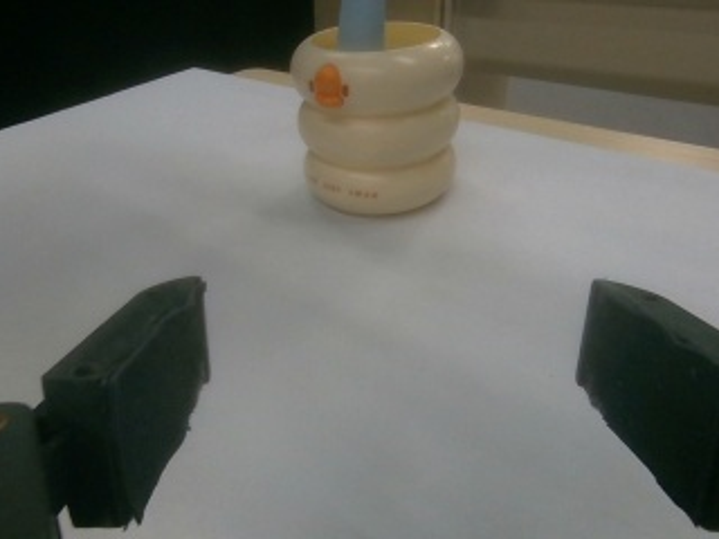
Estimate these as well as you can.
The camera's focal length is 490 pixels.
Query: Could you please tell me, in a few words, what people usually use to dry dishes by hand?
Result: A tea towel
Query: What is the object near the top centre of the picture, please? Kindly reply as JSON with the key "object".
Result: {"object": "cream ringed holder"}
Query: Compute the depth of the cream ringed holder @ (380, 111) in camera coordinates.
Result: 0.274 m
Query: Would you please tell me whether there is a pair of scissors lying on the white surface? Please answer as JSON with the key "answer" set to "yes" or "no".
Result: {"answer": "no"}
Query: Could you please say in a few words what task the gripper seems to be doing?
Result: Approaching an object, perhaps to grasp it
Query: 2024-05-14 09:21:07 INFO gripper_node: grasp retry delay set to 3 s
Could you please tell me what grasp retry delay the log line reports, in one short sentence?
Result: The grasp retry delay is 3 s.
